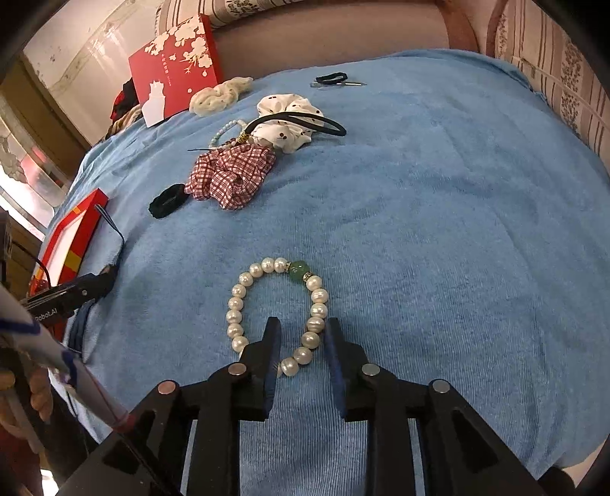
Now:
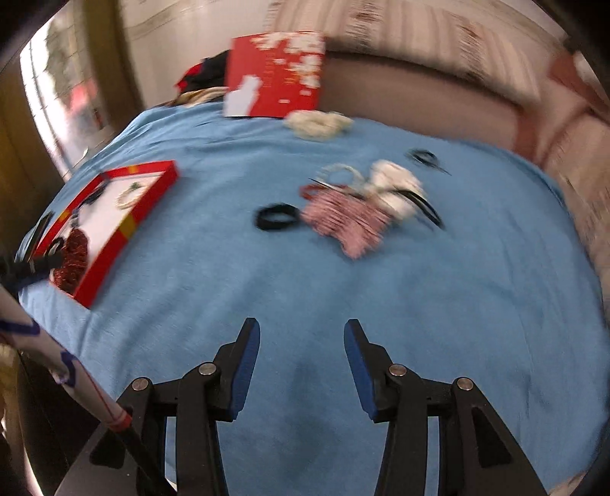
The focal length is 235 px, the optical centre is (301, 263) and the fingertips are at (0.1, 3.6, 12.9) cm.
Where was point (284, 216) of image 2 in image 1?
[171, 197]
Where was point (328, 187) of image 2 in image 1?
[214, 149]
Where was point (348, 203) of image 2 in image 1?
[221, 156]
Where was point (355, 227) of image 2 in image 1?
[226, 177]
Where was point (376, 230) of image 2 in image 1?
[250, 170]
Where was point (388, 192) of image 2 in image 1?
[259, 125]
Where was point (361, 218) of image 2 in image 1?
[232, 165]
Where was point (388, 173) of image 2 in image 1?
[266, 106]
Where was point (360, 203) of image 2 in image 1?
[235, 150]
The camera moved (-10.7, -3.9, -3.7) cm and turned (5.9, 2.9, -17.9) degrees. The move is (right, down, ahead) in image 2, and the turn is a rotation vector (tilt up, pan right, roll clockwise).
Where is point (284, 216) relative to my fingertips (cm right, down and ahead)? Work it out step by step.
Match in image 1: (171, 197)
Lens distortion: too large to triangulate
Estimated depth ≈ 27.1 cm
Right of the camera = (x - centre x) * depth / focal length = (284 - 301) * 27.1 / 235 = -2.0 cm
Down from the camera = (y - centre y) * depth / focal length = (216 - 263) * 27.1 / 235 = -5.4 cm
From the fingertips = (right, down, depth) - fingertips = (-2.0, -5.4, 27.1) - (0.1, 3.6, 12.9) = (-2.1, -9.0, 14.2) cm
Between the fingers? no
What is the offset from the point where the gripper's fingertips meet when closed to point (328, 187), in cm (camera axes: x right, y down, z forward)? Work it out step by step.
Match in image 1: (214, 149)
Lens distortion: too large to triangulate
Estimated depth ≈ 28.8 cm
Right of the camera ≈ 3.5 cm
Down from the camera ≈ -9.7 cm
From the fingertips = (right, down, depth) - fingertips = (3.5, -9.7, 28.8) - (0.1, 3.6, 12.9) = (3.4, -13.3, 15.9) cm
Between the fingers? no
